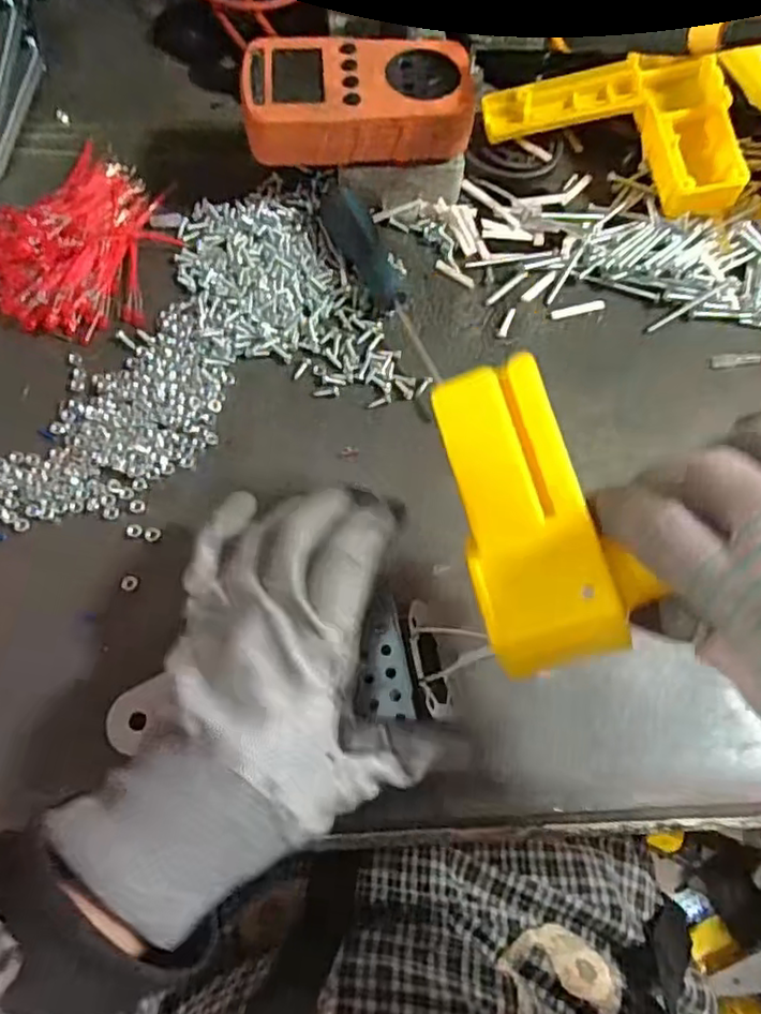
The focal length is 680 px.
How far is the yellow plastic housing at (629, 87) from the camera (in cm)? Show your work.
Edges: (486, 135), (736, 135)
Actual size ~ 15.4 cm
Size in pixels = 736 - 486 = 250 px
Distance from the camera = focal length * actual size / size in pixels = 680 * 15.4 / 250 = 41.9 cm
